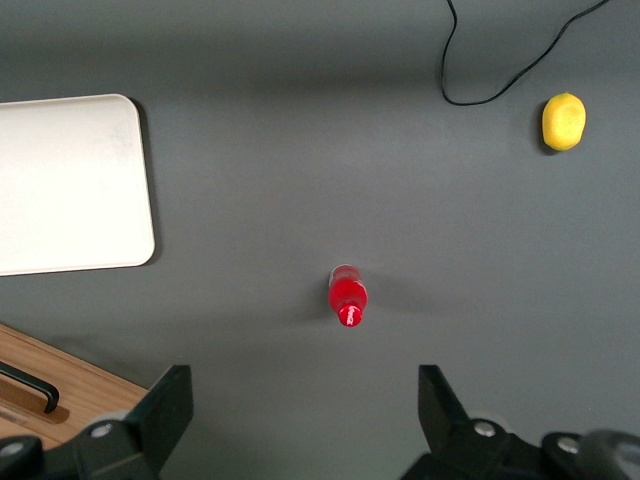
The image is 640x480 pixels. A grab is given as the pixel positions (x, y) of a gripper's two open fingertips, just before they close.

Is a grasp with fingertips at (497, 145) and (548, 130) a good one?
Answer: No

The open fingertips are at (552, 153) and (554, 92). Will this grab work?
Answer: Yes

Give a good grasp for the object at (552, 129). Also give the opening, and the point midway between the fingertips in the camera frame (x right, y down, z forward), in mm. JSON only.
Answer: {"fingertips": [[555, 93], [559, 153]], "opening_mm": 90, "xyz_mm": [351, -176, 577]}

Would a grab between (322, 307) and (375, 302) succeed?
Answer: Yes

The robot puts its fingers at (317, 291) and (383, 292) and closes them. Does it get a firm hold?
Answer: No

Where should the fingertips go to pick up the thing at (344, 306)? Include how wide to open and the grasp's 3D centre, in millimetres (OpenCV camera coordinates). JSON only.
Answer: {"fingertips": [[326, 308], [370, 300]], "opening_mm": 54, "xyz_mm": [28, 78, 466]}

